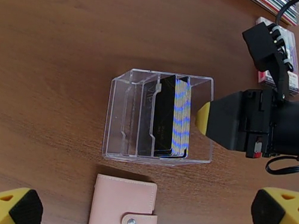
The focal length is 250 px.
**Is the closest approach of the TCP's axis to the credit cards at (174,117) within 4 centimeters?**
Nope

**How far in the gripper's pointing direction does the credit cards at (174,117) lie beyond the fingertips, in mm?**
165 millimeters

